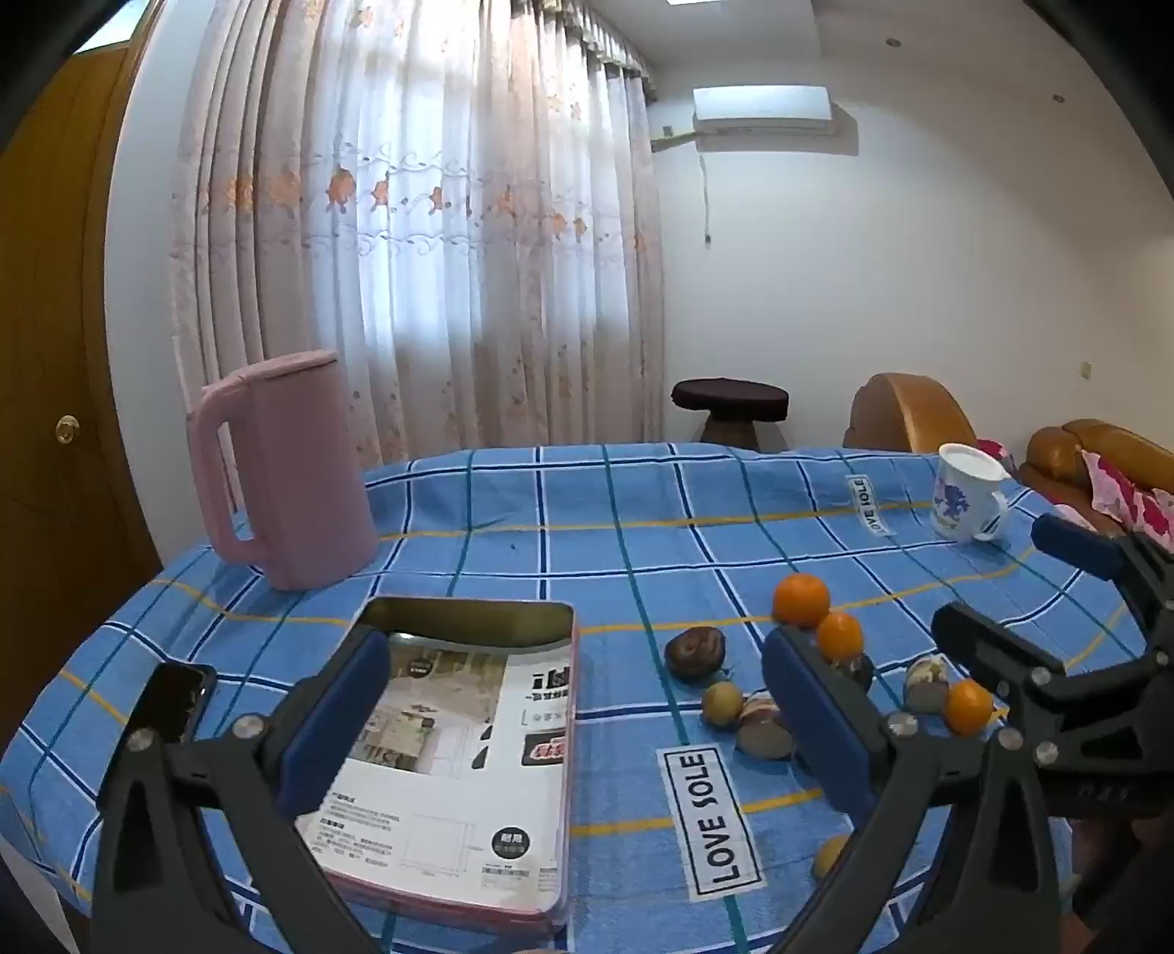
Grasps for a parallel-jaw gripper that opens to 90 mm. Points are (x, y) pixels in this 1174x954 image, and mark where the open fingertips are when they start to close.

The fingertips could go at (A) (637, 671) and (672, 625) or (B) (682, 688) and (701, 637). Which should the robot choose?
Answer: B

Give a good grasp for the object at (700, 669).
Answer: [[652, 649], [735, 664]]

